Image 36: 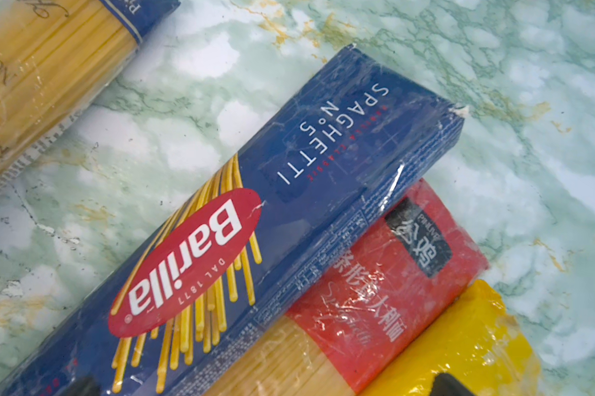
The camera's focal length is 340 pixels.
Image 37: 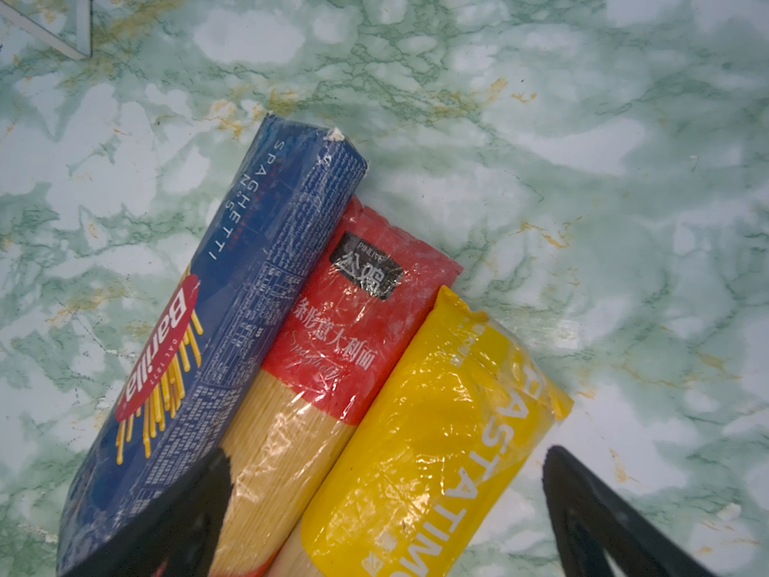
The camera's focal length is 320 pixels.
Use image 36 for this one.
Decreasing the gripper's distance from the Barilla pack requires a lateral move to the left.
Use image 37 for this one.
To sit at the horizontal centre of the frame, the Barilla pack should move right.
